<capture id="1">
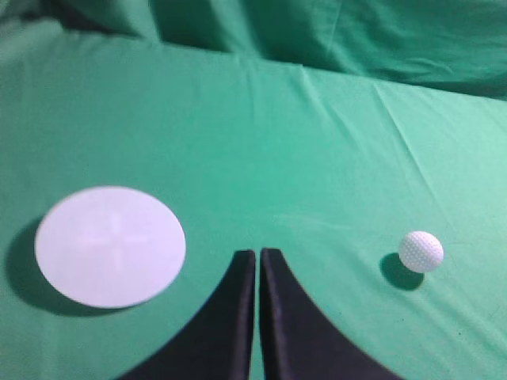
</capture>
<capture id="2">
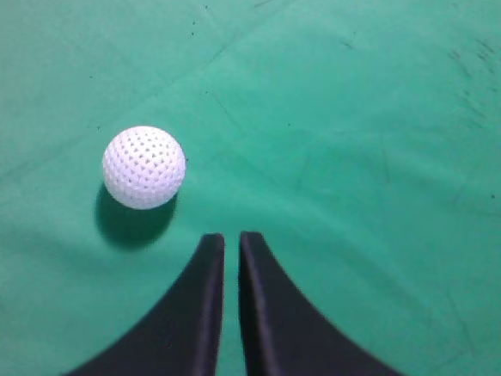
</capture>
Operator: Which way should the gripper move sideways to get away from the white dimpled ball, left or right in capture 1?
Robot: left
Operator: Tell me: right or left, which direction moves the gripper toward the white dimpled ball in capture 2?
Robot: left
